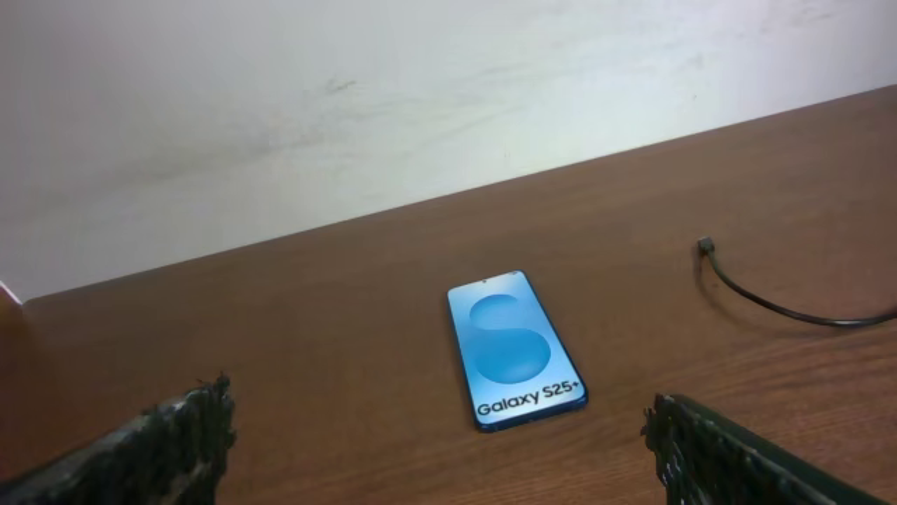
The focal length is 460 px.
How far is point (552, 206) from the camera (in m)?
0.538
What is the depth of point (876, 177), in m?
0.442
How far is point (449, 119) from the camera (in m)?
0.590
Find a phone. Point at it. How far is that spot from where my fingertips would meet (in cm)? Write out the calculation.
Where the fingertips would meet: pixel (444, 414), depth: about 9.5 cm
Phone: pixel (524, 380), depth: about 31.6 cm
Forward = object depth - fingertip depth = 31.6 - 9.5 = 22.1 cm
Right of the fingertips: about 5.3 cm
Down from the fingertips: about 5.5 cm
Straight-line distance = sqrt(forward^2 + right^2 + down^2) = sqrt(22.1^2 + 5.3^2 + 5.5^2) = 23.4 cm
